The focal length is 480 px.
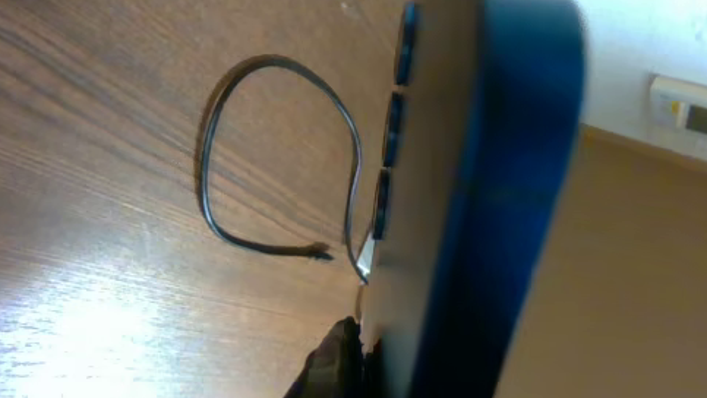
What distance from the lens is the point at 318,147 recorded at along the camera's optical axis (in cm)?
39.1

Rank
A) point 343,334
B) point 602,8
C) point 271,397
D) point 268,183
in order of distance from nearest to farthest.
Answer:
point 343,334 → point 268,183 → point 271,397 → point 602,8

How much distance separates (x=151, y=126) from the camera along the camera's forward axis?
28.2 centimetres

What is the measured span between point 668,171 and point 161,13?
85.2 centimetres

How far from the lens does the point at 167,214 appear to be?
315 millimetres

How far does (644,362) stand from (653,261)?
16.3 cm

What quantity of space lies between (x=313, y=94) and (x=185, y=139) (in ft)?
0.349

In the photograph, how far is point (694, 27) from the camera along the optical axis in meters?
0.507

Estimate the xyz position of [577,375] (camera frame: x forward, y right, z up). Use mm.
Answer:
(748, 362, -285)

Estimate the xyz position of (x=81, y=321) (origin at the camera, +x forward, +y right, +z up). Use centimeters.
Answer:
(30.3, -16.4, -7.4)

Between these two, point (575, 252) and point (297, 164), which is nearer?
point (297, 164)

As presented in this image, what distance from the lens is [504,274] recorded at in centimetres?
4.6

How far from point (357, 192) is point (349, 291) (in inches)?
4.88

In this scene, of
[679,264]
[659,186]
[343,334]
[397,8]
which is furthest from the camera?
[659,186]

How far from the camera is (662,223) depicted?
2.527 feet

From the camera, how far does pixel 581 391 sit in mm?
738

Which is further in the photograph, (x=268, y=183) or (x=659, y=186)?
(x=659, y=186)

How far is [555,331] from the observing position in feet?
2.590

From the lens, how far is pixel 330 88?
0.372 m

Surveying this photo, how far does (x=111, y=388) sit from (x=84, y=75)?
0.708 ft

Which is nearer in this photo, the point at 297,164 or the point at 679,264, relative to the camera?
the point at 297,164

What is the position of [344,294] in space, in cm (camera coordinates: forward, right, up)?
(51.6, -0.8, -10.2)
